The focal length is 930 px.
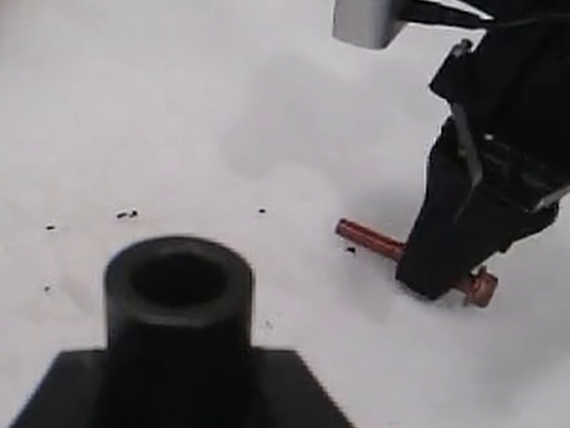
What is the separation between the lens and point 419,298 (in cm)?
41.7

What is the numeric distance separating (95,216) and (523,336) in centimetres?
18.9

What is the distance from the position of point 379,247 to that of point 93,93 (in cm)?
16.1

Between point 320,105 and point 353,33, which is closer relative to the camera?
point 353,33

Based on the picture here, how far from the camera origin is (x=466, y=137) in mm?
369

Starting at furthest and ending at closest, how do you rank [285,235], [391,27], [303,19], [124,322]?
[303,19], [285,235], [391,27], [124,322]

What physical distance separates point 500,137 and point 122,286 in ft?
0.920

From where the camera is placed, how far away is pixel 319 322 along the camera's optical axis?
0.385 meters

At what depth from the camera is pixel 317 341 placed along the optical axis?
37.7 centimetres

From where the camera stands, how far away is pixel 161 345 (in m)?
0.102

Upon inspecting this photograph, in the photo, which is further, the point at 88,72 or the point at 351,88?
the point at 351,88

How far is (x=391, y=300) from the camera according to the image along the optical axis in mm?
410

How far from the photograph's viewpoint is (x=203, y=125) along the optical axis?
470 millimetres

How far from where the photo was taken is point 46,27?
19.60 inches

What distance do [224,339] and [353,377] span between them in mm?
270

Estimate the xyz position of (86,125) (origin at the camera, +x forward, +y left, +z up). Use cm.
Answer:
(43.9, 9.5, 4.2)

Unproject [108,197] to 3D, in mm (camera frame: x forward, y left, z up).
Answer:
(404, 77, 7)
